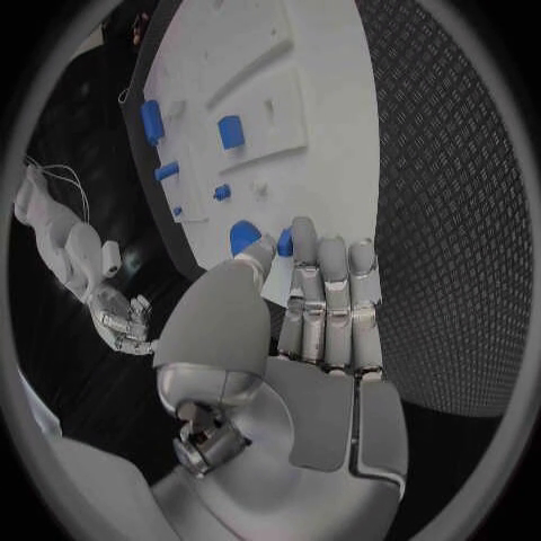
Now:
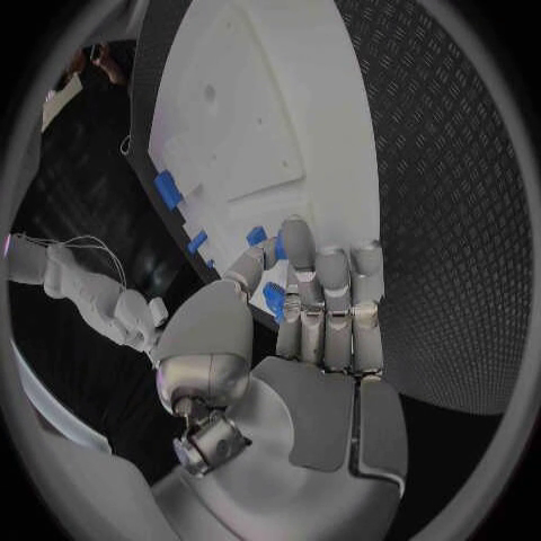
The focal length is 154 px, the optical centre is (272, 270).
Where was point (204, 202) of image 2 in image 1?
[184, 125]
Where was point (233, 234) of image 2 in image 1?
[206, 154]
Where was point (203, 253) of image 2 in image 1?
[173, 203]
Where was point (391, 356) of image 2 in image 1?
[391, 329]
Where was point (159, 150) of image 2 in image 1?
[154, 82]
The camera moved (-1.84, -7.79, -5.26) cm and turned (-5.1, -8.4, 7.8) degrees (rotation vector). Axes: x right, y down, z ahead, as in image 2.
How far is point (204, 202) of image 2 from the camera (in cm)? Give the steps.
Match in image 1: (184, 125)
Lens distortion: too large to triangulate
Estimated depth ≈ 21.5 cm
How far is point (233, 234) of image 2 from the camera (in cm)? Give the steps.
Match in image 1: (206, 154)
Lens distortion: too large to triangulate
Estimated depth ≈ 21.4 cm
